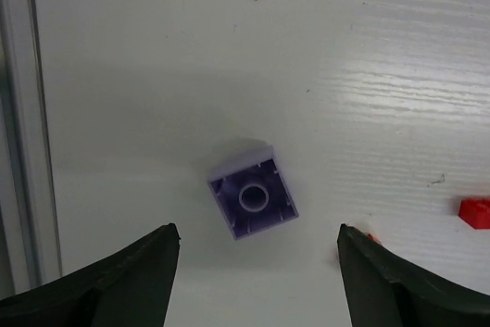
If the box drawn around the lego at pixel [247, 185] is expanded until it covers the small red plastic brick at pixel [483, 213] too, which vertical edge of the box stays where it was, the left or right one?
Left.

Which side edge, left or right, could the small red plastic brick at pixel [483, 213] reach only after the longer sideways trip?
Left.

